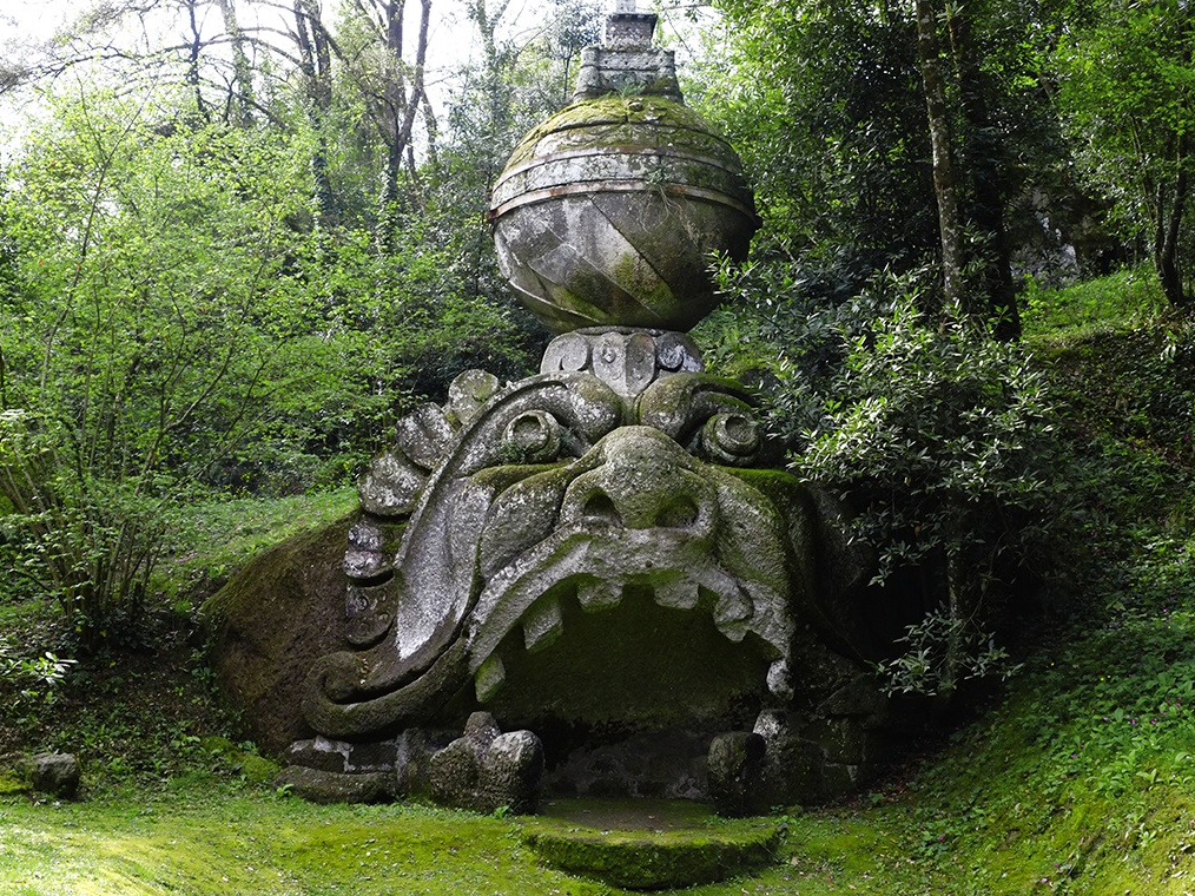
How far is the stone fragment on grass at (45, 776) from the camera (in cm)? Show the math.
Opposite edges: (18, 769), (80, 769)
Real span ~ 29.1 cm
Span in the image = 80 - 18 = 62 px
Focal length ~ 1140 px
Depth = focal length * real span / span in the image = 1140 * 29.1 / 62 = 535.1 cm
